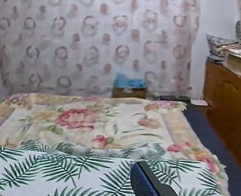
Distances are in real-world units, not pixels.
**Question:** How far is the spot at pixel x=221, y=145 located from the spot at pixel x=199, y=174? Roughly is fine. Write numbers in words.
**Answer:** Seventy-three centimetres.

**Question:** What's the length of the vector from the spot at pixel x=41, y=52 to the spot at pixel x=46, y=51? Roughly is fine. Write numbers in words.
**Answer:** Five centimetres.

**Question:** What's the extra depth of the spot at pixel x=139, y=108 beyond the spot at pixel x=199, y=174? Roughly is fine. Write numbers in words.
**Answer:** One hundred two centimetres.

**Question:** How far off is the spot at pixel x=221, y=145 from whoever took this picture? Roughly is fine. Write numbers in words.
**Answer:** Ninety-nine centimetres.

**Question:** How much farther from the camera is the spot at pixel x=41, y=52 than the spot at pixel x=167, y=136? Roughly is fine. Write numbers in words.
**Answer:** Eighty-nine centimetres.

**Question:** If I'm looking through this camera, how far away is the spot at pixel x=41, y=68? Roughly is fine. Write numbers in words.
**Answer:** Two hundred centimetres.

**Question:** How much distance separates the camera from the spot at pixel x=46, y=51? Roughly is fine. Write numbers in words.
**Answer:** One hundred ninety-six centimetres.

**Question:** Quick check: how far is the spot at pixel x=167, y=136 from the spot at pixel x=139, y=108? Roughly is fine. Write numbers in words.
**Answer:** Thirty-seven centimetres.

